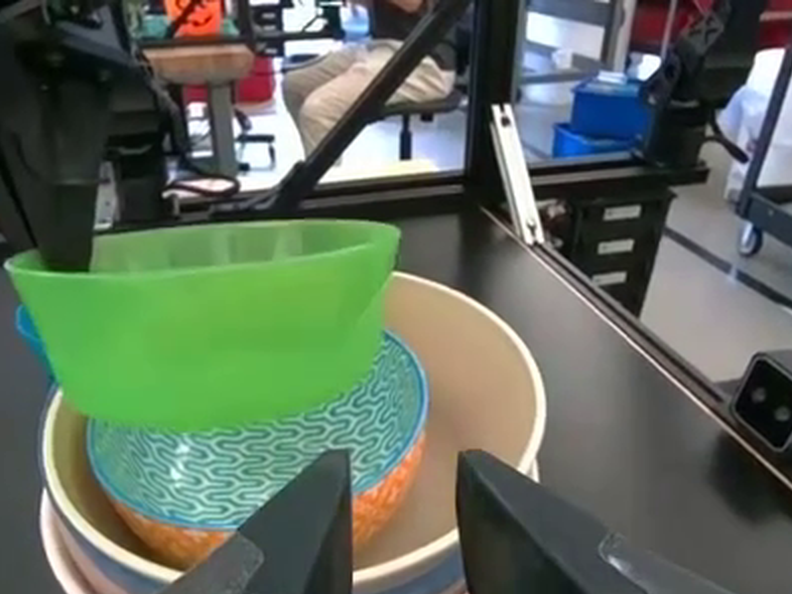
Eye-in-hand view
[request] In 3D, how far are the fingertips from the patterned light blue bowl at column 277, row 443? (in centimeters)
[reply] 8.1cm.
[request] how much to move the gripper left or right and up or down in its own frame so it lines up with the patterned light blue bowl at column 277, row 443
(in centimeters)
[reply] Left by 2.9cm, then down by 2.8cm.
